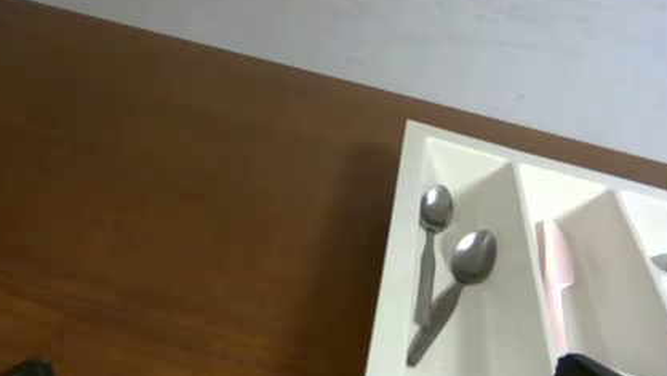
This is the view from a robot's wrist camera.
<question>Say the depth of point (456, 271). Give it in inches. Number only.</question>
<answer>14.6</answer>
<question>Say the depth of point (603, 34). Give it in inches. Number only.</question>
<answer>22.3</answer>
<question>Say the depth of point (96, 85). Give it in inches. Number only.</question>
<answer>19.5</answer>
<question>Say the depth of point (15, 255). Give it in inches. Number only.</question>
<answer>12.0</answer>
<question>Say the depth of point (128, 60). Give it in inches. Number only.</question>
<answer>21.9</answer>
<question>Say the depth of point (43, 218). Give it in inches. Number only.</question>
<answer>13.2</answer>
